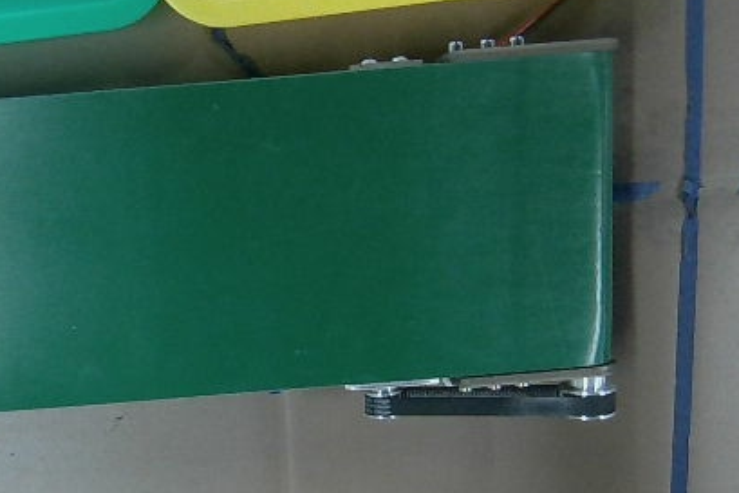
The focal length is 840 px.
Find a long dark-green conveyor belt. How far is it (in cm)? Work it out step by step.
Pixel: (374, 226)
Opposite edges: (128, 91), (140, 397)
Span in pixels = sqrt((140 - 128)^2 + (397 - 91)^2) = 306 px
Real span ≈ 14.5 cm
Depth = focal length * real span / span in pixels = 840 * 14.5 / 306 = 39.8 cm
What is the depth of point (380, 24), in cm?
44.6
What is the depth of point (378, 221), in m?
0.396
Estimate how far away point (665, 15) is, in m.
0.446
